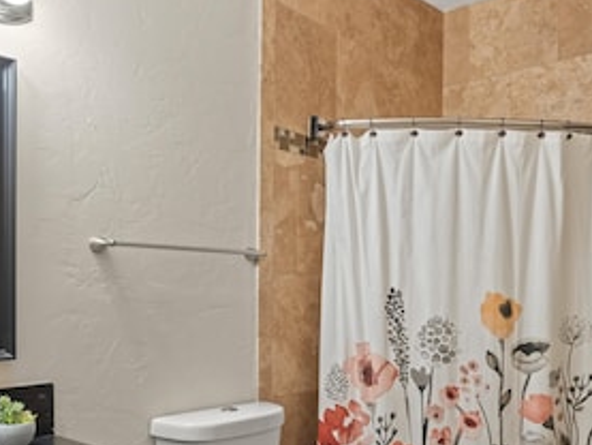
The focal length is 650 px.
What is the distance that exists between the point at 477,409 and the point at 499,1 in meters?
1.92

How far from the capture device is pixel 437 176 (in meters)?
2.27

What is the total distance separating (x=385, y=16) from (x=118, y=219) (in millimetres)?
1580

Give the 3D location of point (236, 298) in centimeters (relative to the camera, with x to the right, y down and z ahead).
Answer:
(-20, 27, 227)

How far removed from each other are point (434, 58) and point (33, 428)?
243cm

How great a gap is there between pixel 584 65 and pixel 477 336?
1.35 m

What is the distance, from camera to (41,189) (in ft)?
6.09

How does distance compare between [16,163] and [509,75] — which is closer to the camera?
[16,163]

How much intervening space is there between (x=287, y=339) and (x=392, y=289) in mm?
436

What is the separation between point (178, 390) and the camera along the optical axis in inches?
81.6

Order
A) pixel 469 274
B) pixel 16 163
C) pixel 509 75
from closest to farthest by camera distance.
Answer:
1. pixel 16 163
2. pixel 469 274
3. pixel 509 75

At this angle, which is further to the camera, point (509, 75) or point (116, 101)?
point (509, 75)

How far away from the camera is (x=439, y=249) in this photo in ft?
7.29

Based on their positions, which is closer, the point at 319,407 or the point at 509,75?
the point at 319,407

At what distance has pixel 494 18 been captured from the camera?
10.1 ft

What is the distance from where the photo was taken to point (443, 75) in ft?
10.7

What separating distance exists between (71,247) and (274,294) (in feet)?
2.46

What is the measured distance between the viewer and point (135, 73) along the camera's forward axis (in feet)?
6.84

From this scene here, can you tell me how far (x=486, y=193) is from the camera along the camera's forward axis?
7.29 ft

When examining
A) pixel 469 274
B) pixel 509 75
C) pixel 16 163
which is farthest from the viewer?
pixel 509 75

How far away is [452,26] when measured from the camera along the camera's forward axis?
324 centimetres

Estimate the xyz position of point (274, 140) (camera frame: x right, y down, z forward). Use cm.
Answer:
(-7, -29, 243)

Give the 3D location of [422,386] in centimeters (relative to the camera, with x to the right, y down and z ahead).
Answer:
(44, 57, 218)
